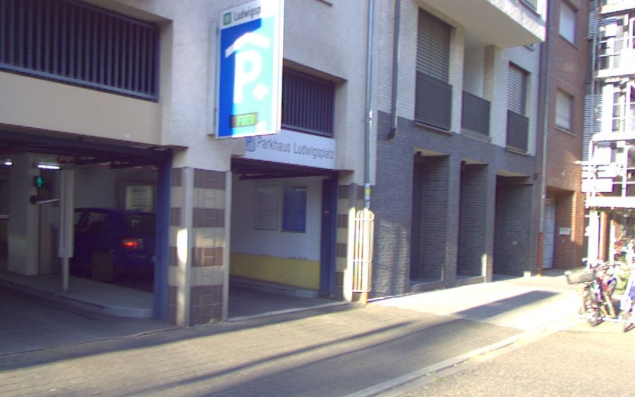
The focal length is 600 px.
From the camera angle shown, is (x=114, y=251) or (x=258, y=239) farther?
(x=258, y=239)

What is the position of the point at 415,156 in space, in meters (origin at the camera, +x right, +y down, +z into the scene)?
(1.93, -0.81, 12.84)

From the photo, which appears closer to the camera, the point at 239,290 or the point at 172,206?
the point at 172,206

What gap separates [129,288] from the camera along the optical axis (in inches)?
374

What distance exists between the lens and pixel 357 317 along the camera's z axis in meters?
8.99

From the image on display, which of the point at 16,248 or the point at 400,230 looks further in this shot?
the point at 400,230

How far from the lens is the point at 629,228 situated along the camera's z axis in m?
27.7

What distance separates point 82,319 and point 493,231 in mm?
11237

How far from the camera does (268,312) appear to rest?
8.89 metres

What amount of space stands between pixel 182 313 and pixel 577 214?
59.3 feet

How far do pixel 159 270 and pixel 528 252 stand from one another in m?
13.6

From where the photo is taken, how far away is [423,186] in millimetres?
14358

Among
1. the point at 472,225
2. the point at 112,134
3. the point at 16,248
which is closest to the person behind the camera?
the point at 112,134

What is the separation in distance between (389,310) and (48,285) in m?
5.61

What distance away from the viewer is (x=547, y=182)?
62.4 ft

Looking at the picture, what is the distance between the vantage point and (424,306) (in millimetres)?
10632

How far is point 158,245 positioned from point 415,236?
7506 mm

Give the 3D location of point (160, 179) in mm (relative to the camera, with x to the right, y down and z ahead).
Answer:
(-2120, -252, 7934)

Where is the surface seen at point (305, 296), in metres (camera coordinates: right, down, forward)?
(-0.22, 1.70, 10.83)

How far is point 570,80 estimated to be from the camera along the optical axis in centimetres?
2107

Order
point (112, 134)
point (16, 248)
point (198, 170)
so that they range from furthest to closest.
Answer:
point (16, 248), point (198, 170), point (112, 134)

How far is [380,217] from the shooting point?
11570 mm

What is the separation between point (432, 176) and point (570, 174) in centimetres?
874
